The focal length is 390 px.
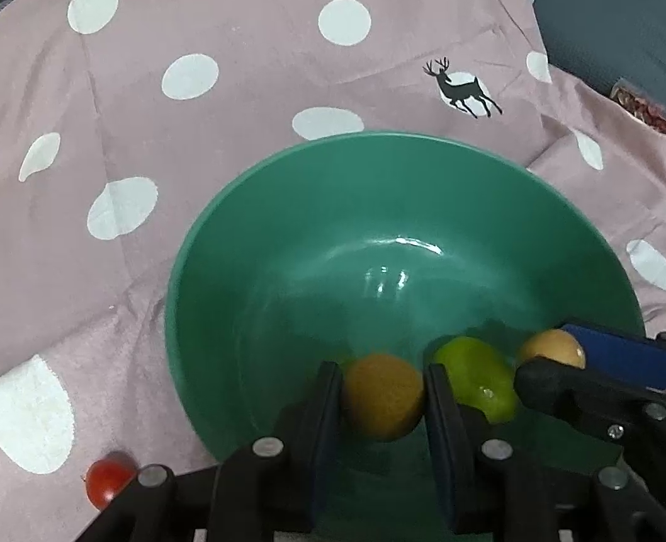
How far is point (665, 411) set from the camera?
0.071m

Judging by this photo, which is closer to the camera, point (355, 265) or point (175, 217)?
point (355, 265)

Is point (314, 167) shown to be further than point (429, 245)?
No

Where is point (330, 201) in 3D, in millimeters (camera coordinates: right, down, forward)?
(-2, -40, 222)

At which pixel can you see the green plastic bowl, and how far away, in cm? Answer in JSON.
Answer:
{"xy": [286, 220], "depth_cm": 21.1}

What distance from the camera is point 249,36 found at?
40.1cm

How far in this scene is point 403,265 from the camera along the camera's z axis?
0.239 metres

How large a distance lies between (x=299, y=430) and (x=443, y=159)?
179mm

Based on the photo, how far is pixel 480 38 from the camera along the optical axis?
16.54 inches

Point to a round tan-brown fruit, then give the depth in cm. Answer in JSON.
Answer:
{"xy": [383, 396], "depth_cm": 10.2}

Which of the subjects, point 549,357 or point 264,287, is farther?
point 264,287

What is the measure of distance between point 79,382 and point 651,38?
31.86 inches

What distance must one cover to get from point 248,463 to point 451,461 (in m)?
0.043

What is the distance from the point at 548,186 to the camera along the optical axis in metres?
0.186

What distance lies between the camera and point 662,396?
0.252 ft

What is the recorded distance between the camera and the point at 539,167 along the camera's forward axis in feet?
1.051

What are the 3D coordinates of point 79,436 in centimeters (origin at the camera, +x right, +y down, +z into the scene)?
(-14.5, 8.9, 16.7)

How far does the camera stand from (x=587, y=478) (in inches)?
2.39

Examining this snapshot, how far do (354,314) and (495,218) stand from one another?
0.103 m
